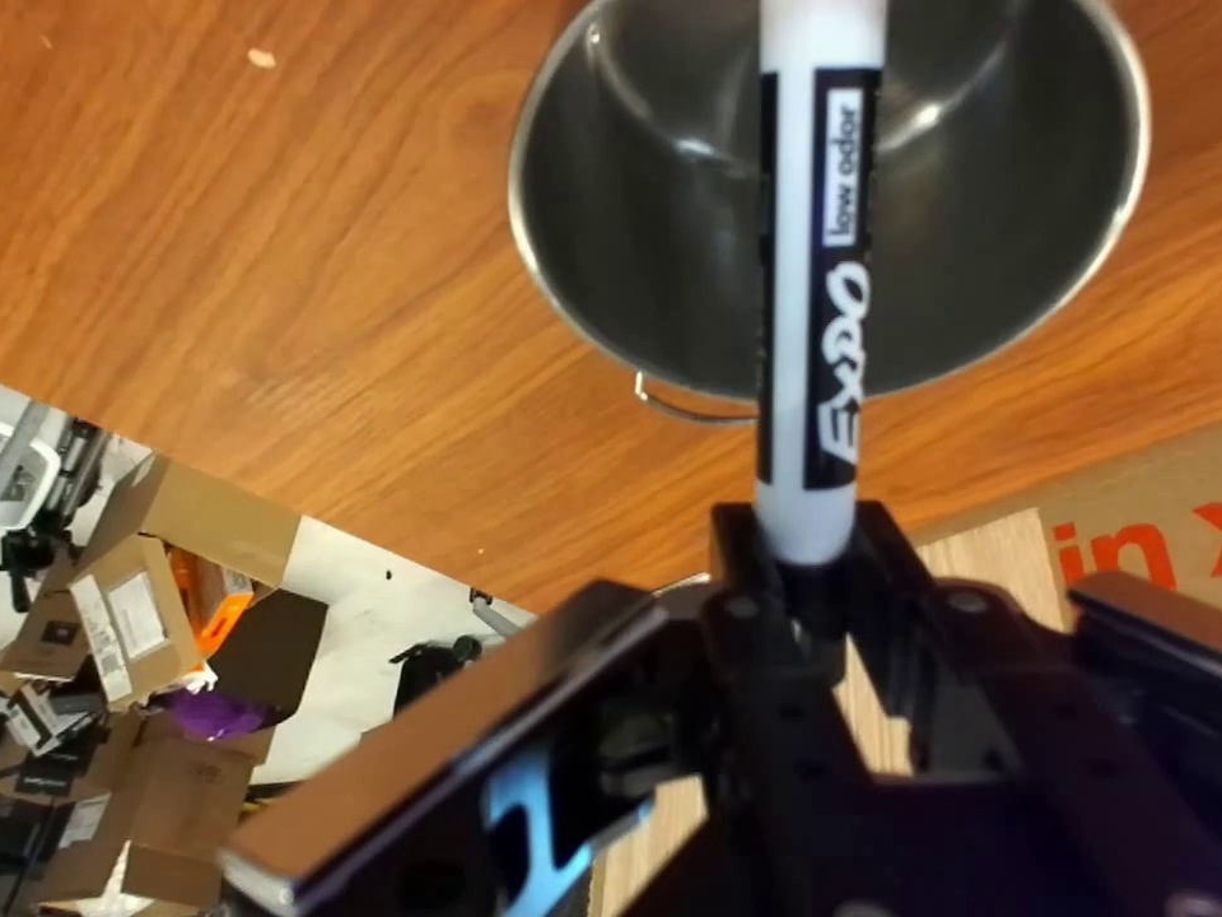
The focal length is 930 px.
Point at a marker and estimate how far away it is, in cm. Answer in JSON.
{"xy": [810, 494], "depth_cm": 14.7}
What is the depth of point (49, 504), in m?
1.617
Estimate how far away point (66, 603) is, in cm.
207.0
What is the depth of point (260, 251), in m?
0.266
